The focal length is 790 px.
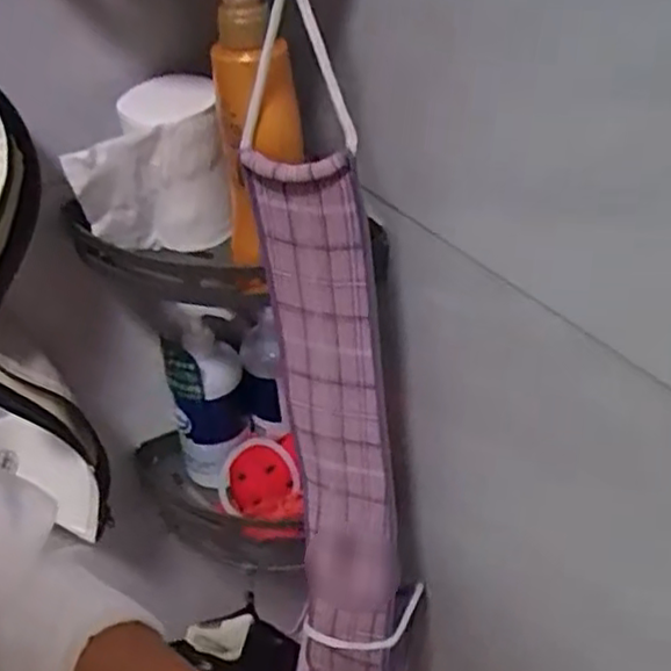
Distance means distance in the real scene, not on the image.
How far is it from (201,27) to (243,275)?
182 mm

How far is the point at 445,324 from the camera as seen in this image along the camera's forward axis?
0.589m

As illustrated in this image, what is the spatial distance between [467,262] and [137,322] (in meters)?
0.367

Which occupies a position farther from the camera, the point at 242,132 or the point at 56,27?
the point at 56,27

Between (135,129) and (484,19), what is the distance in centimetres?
26.5

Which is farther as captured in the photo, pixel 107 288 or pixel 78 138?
pixel 107 288

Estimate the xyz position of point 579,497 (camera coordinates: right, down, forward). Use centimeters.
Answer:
(16.1, 10.7, 52.0)

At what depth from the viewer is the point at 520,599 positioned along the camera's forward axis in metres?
0.610

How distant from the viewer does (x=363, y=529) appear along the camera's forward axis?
2.227 feet

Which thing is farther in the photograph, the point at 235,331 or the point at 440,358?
the point at 235,331

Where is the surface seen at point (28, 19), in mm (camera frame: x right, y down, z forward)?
(-230, -237, 596)

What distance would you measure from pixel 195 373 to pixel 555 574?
362 mm

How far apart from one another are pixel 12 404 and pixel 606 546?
45.3 cm

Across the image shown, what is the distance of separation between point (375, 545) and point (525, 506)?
166 mm

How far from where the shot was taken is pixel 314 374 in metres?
0.609

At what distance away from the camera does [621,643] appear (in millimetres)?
535

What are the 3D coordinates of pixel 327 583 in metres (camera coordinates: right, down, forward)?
(-0.007, 0.222, 0.709)

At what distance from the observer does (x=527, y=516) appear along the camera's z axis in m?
0.567

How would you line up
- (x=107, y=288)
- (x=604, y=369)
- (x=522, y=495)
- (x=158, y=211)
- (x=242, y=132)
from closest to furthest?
(x=604, y=369) → (x=242, y=132) → (x=522, y=495) → (x=158, y=211) → (x=107, y=288)

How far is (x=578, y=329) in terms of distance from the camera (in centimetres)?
46.2

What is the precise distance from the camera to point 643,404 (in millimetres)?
432

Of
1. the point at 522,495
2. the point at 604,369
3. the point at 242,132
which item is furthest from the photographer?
the point at 522,495

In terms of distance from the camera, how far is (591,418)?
1.570 ft
